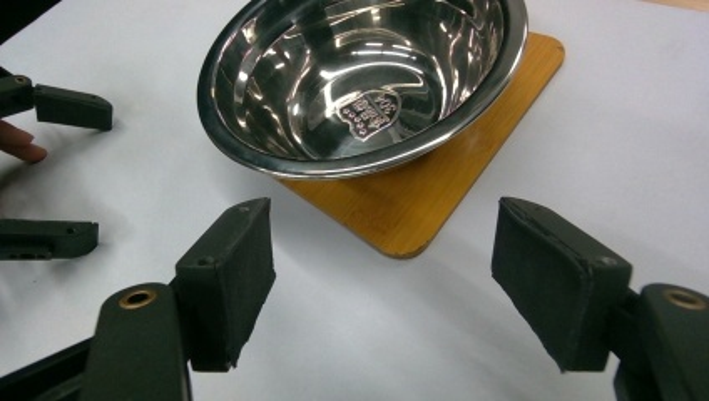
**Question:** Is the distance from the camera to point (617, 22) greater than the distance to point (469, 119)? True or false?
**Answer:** true

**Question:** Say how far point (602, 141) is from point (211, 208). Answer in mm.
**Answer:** 186 millimeters

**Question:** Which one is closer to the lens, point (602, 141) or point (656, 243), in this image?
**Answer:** point (656, 243)

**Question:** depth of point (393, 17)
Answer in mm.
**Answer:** 192 millimeters

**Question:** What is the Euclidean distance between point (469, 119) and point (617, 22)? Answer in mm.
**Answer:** 133 millimeters

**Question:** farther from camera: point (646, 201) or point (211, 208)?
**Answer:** point (211, 208)

